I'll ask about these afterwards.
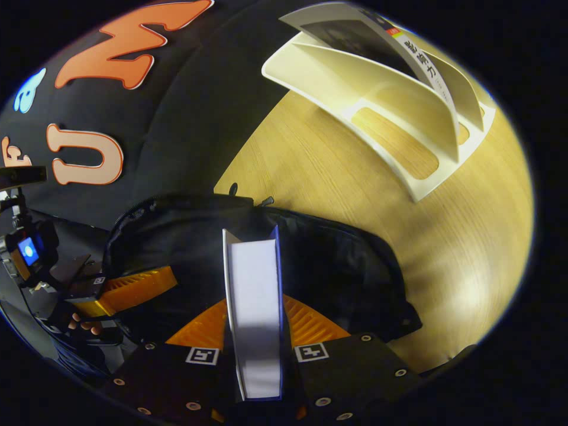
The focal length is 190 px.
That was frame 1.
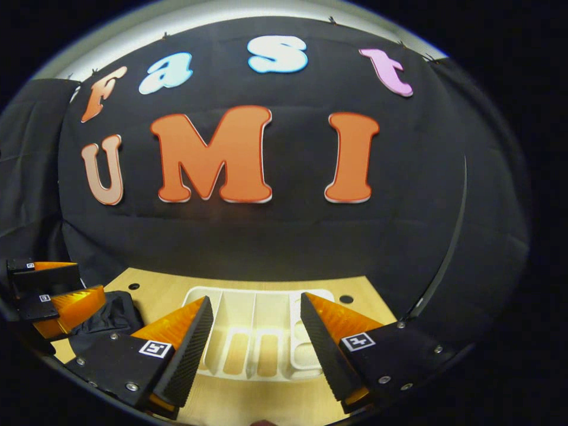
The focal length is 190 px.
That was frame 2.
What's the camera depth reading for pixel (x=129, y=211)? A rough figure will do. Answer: Around 21 inches
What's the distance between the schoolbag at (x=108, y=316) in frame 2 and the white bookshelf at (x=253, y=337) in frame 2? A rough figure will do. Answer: Around 17 inches
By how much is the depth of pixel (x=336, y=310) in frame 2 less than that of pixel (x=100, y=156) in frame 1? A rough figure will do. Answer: 9 inches
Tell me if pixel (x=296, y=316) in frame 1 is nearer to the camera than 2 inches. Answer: No
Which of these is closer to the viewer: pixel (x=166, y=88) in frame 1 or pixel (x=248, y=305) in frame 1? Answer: Pixel (x=248, y=305) in frame 1
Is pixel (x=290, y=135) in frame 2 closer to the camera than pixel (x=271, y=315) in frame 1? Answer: No
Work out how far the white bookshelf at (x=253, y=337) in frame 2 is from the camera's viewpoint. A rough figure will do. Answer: Around 16 inches
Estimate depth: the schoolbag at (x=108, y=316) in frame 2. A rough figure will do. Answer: Around 11 inches
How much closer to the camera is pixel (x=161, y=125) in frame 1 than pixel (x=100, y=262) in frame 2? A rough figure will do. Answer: 8 inches
